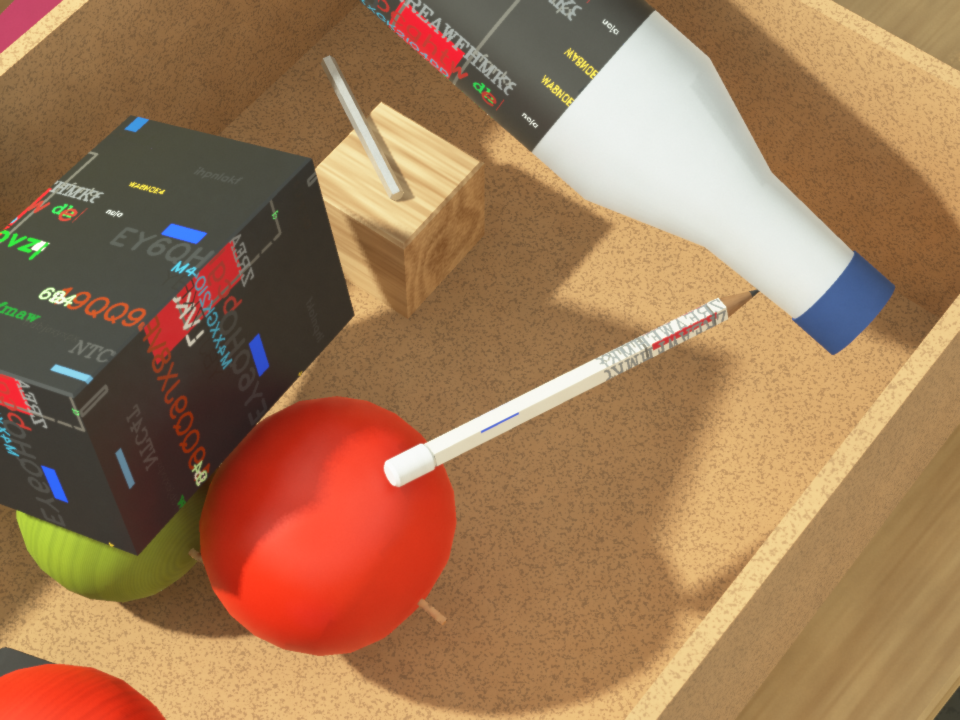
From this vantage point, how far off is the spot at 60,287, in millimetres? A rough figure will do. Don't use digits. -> Five hundred eighty-eight millimetres
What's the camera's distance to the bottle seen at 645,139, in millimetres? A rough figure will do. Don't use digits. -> Six hundred twenty millimetres
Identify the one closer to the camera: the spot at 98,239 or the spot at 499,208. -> The spot at 98,239
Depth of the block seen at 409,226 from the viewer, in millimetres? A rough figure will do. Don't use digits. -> Seven hundred four millimetres
